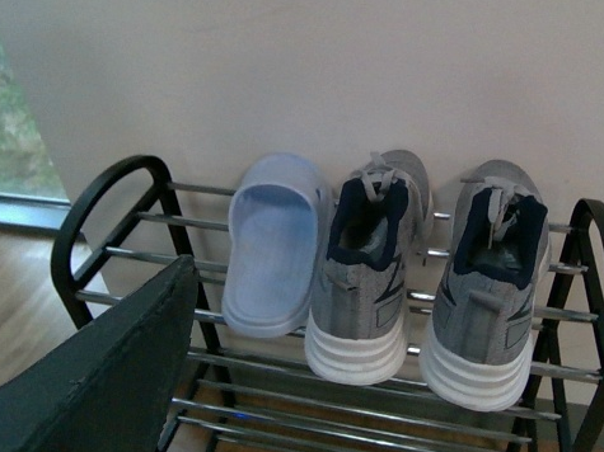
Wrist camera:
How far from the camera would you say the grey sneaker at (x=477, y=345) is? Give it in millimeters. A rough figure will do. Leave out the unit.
356
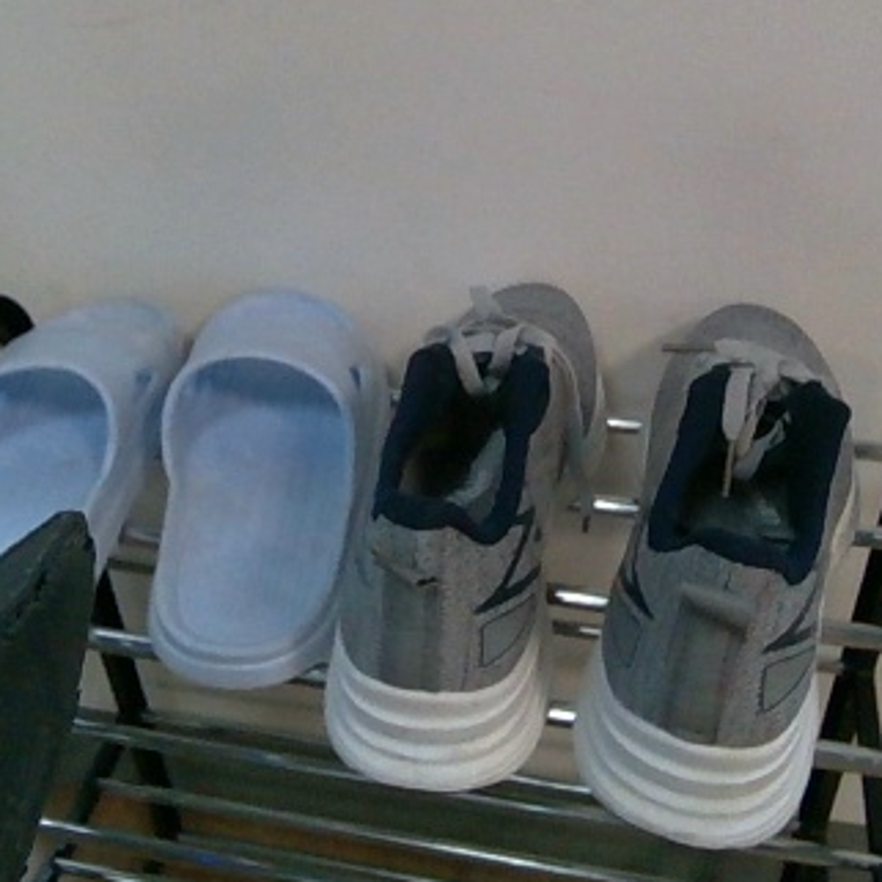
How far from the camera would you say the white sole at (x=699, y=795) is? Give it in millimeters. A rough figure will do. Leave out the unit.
366
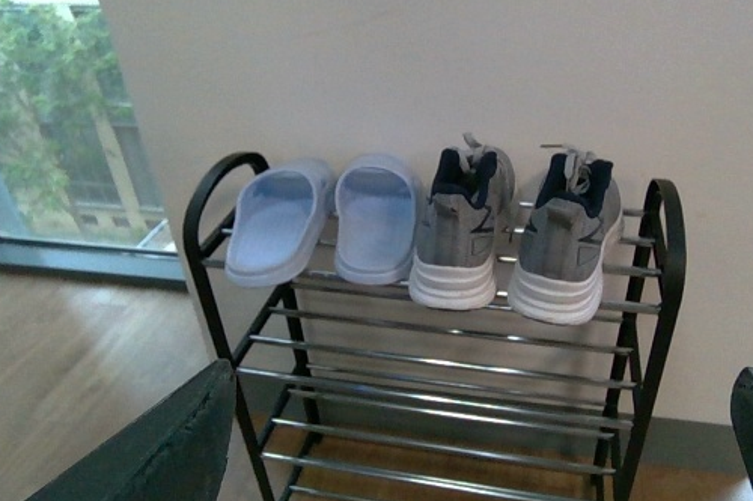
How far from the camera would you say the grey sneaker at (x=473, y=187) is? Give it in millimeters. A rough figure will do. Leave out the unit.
535
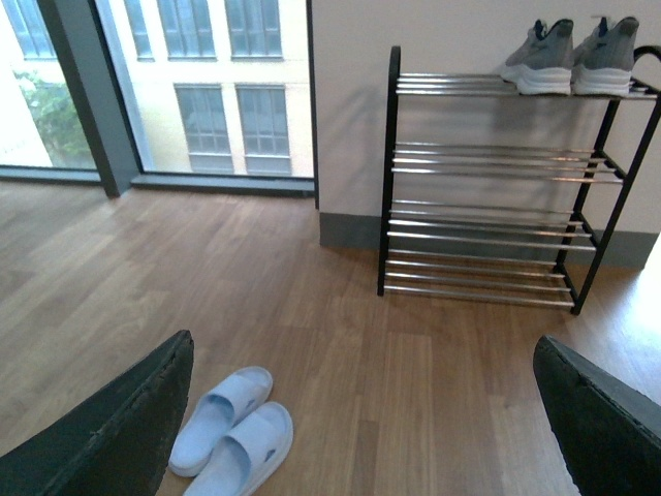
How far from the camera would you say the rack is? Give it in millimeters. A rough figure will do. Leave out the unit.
1137
